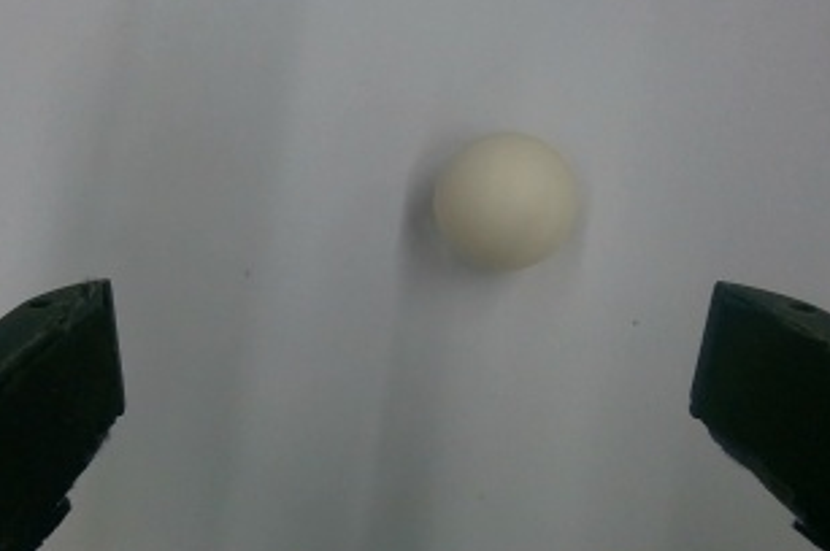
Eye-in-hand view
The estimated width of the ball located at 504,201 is 0.038m.
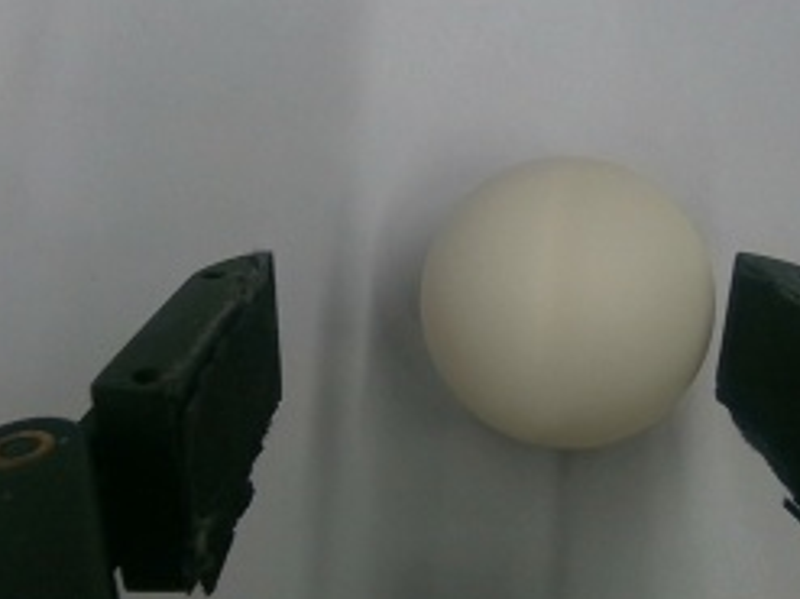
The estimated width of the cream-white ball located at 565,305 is 0.039m.
